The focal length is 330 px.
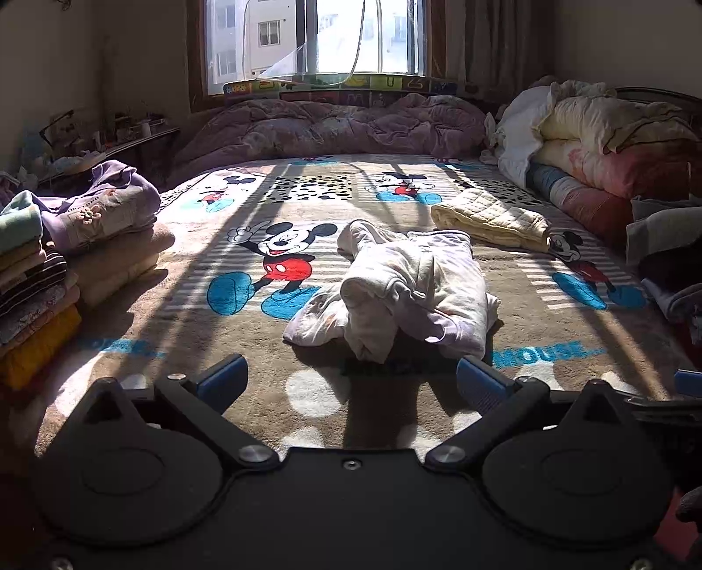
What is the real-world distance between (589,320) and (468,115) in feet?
4.480

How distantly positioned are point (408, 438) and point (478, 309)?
179 millimetres

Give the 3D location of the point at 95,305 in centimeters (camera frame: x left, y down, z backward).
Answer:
(45.1, 4.2, -44.0)

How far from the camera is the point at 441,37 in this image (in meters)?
1.457

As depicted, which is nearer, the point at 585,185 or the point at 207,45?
the point at 585,185

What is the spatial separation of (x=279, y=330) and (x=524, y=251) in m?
0.508

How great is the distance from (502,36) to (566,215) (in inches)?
54.47

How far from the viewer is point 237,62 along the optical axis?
155.4 cm

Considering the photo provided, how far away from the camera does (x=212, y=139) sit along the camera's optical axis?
151.1 centimetres

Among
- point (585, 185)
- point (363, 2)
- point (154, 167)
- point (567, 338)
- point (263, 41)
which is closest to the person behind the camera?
point (567, 338)

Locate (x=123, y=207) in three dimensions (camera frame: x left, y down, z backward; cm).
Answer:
(38.0, -12.3, -43.2)

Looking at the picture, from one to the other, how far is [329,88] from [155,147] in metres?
1.161

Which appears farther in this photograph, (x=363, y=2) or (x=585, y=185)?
(x=363, y=2)

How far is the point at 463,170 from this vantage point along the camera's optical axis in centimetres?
119.1

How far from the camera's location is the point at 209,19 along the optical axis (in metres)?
1.374

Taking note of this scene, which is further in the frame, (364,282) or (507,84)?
(507,84)

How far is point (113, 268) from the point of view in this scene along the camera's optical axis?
46.0cm

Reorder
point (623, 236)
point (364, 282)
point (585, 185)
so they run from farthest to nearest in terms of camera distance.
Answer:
point (585, 185), point (623, 236), point (364, 282)

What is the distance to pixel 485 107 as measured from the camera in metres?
1.584

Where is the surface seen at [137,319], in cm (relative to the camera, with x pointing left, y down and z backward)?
(33.5, 5.9, -42.5)

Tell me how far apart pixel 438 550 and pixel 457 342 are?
0.325 metres

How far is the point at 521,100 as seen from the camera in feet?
3.766

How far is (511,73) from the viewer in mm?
1486
